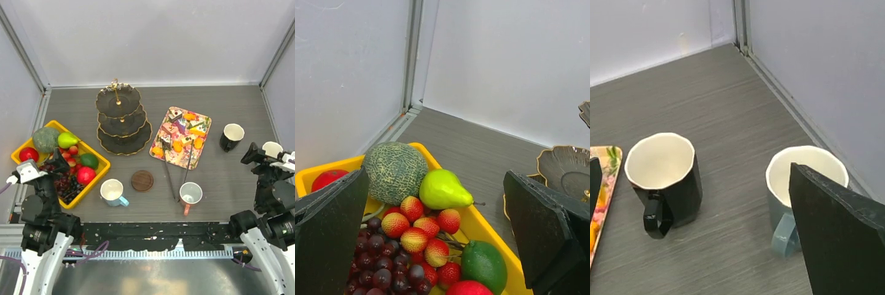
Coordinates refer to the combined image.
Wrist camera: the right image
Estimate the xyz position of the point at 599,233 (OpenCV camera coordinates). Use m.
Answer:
(-0.180, 0.113, 0.433)

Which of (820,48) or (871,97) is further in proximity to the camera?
(820,48)

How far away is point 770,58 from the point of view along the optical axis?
0.677 meters

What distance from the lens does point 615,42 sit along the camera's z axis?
2.203 feet

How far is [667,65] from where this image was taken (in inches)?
27.83

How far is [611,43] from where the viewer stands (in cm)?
67.0

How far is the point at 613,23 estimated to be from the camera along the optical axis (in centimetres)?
64.6

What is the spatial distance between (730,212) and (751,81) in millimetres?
284

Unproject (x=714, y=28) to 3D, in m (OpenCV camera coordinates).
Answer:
(-0.051, -0.266, 0.743)

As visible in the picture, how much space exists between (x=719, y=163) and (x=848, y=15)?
0.265 meters

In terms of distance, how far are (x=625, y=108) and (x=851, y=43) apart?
406mm

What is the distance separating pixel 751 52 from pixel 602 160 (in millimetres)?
388

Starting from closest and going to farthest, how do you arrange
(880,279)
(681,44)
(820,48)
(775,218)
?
1. (880,279)
2. (775,218)
3. (820,48)
4. (681,44)

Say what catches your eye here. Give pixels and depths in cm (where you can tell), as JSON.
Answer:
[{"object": "black mug", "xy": [666, 182]}, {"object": "grey-blue mug", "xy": [778, 211], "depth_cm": 35.7}]

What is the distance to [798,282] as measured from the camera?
40.0 centimetres

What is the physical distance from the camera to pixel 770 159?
520 millimetres

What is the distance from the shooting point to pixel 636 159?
39.9cm

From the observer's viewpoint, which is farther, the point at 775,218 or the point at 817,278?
the point at 775,218
